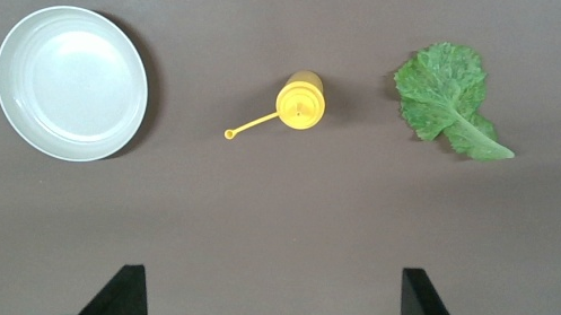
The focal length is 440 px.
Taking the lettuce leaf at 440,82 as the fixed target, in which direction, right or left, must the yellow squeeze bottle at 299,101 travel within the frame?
right
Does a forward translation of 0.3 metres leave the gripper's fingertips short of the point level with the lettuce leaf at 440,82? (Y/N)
Y
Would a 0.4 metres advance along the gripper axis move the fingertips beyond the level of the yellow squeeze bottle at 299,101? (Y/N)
Y
